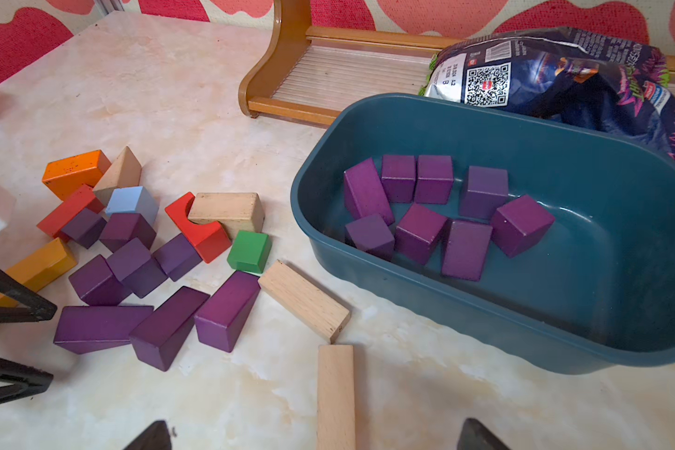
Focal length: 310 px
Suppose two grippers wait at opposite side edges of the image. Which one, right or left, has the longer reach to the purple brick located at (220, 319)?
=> Right.
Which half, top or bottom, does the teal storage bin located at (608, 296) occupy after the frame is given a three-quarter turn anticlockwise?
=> Bottom.
